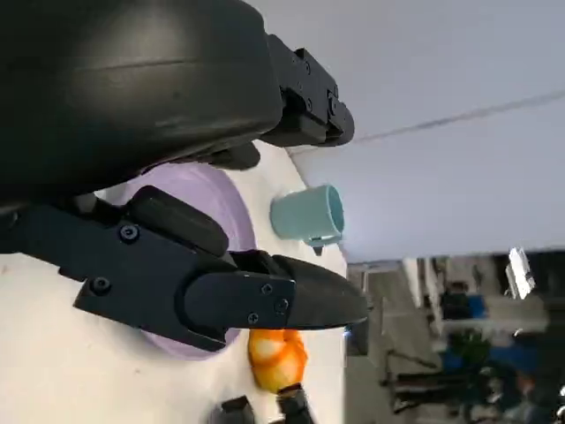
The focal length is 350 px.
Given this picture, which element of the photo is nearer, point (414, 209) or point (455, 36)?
point (455, 36)

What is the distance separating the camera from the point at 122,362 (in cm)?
26.3

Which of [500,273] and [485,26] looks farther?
[500,273]

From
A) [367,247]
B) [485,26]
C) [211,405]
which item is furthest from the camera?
[367,247]

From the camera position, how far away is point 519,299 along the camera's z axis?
364.9 centimetres

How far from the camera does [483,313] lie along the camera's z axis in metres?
3.764

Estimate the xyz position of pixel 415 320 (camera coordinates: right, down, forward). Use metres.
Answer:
(1.492, 1.250, 4.038)

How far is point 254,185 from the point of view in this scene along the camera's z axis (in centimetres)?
52.1

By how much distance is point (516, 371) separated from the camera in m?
3.411

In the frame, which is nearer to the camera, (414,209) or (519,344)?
(414,209)

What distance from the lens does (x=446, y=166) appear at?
601mm

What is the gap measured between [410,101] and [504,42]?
0.436 ft

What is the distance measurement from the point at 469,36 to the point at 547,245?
1.601 feet

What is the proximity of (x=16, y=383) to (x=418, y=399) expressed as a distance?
166.10 inches

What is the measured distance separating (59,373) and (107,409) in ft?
0.156

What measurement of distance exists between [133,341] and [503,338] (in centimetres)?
425.4

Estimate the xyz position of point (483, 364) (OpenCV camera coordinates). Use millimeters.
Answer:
(2032, 1572, 3566)

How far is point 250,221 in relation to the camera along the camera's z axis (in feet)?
1.386

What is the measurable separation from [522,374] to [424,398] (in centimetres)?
97.8

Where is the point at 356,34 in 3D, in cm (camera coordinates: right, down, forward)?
(9.3, -24.3, 46.6)

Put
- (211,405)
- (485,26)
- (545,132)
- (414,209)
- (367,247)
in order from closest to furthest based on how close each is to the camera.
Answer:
1. (211,405)
2. (485,26)
3. (545,132)
4. (414,209)
5. (367,247)

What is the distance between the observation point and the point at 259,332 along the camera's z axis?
0.426 metres

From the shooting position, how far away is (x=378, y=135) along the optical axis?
584 mm
